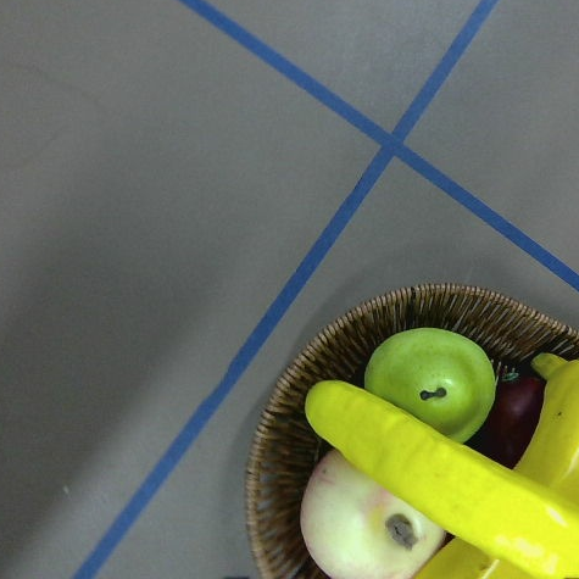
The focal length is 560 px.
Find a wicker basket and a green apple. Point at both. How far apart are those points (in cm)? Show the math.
Wicker basket: at (507, 328), depth: about 36.1 cm
Green apple: at (429, 371), depth: about 31.1 cm
Gap across the image: about 6.0 cm
Depth gap = 36.1 - 31.1 = 5.0 cm
Total distance = sqrt(gap across the image^2 + depth gap^2) = sqrt(6.0^2 + 5.0^2) = 7.8 cm
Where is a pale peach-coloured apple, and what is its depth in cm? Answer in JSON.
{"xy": [363, 533], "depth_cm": 28.8}
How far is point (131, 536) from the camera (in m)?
0.34
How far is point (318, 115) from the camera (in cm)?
36.8
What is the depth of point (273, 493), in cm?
32.7
